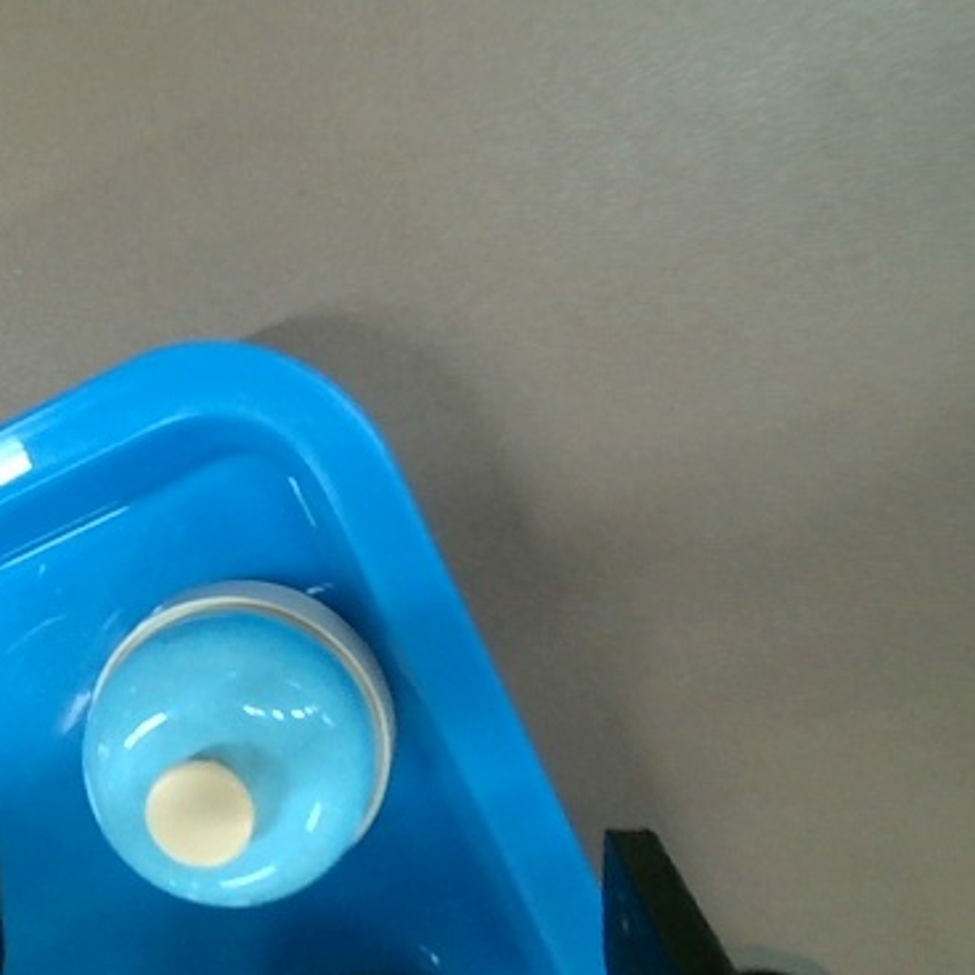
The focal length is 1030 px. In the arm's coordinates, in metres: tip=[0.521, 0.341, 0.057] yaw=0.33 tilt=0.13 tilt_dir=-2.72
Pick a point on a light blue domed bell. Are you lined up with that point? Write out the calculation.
Light blue domed bell: at (237, 743)
Going straight down, the gripper lands at: (330, 778)
Gap right in the picture: about -0.016 m
Gap up in the picture: about 0.009 m
Picture right, in the arm's axes = (cos(yaw), sin(yaw)) = (cos(0.33), sin(0.33)) = (0.946, 0.324)
Picture up, in the arm's axes = (-sin(yaw), cos(yaw)) = (-0.324, 0.946)
Move = gap right * picture right + gap up * picture up = -0.016 * (0.946, 0.324) + 0.009 * (-0.324, 0.946) = (-0.018, 0.003) m
Target = tip + move = (0.521, 0.341) + (-0.018, 0.003) = (0.503, 0.344) m
Length of the move = sqrt((-0.018)^2 + 0.003^2) = 0.018 m
Lined up (within 0.02 m)? 0.018 < 0.02, so yes
